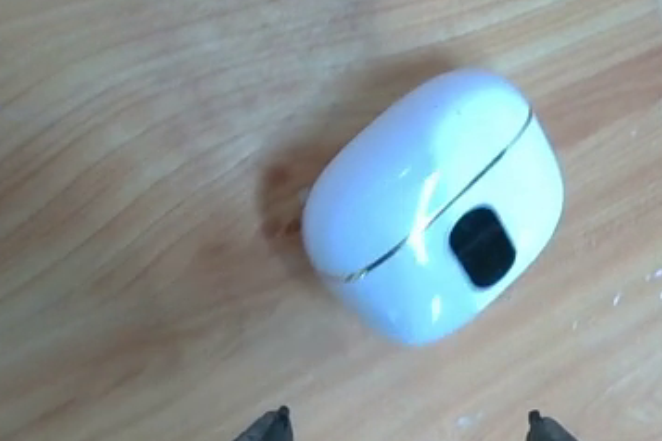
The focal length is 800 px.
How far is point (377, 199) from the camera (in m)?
0.146
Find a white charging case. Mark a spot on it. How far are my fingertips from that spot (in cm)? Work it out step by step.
Where the fingertips would meet: at (409, 429), depth ≈ 14.9 cm
White charging case: at (432, 208), depth ≈ 15.0 cm
Ahead = object depth − fingertip depth = 15.0 − 14.9 = 0.1 cm
Right of the fingertips ≈ 0.4 cm
Down from the fingertips ≈ -4.1 cm
Distance = √(ahead² + right² + down²) = √(0.1² + 0.4² + (-4.1)²) = 4.1 cm
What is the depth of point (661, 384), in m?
0.244
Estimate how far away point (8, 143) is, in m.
0.131
